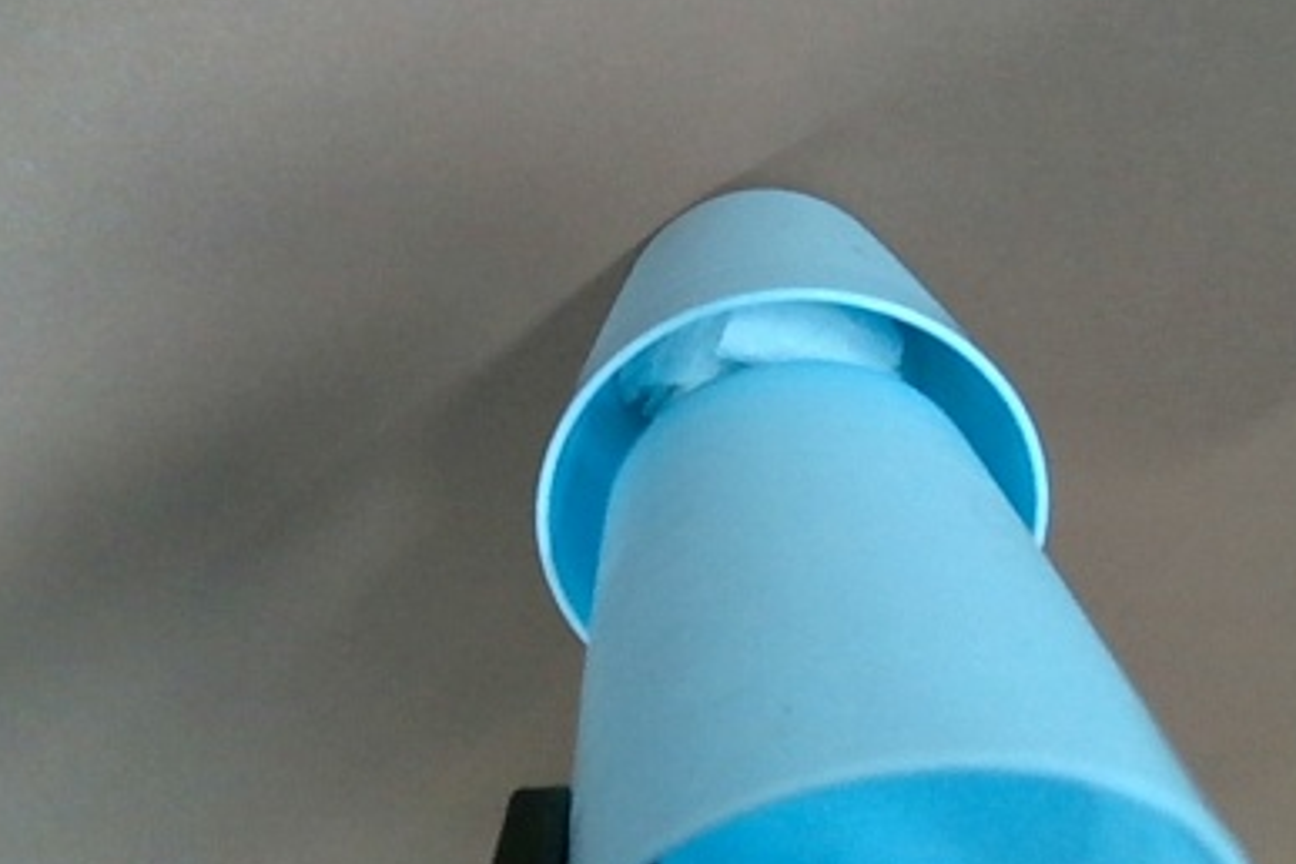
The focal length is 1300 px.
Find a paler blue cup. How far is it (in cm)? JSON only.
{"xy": [869, 745], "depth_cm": 11.4}
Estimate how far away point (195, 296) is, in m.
0.250
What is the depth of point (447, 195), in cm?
24.3
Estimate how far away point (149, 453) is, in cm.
26.3
